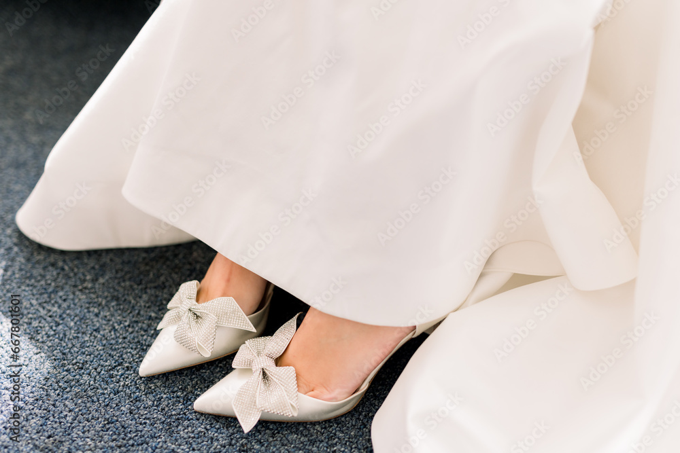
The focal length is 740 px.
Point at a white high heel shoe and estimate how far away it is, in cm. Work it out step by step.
Location: (277, 384)
Opposite edges: (194, 403), (440, 319)
Span in the image = sqrt((440 - 194)^2 + (403 - 319)^2) = 260 px
Real span: about 23.0 cm
Depth = focal length * real span / span in the image = 740 * 23.0 / 260 = 65.5 cm
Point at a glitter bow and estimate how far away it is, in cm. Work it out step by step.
Location: (266, 378)
Opposite edges: (249, 430), (296, 314)
Span in the image = sqrt((296 - 249)^2 + (430 - 314)^2) = 125 px
Real span: about 11.0 cm
Depth = focal length * real span / span in the image = 740 * 11.0 / 125 = 65.1 cm
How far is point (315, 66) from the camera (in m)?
0.599
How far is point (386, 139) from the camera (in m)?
0.580
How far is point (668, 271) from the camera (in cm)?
57.2
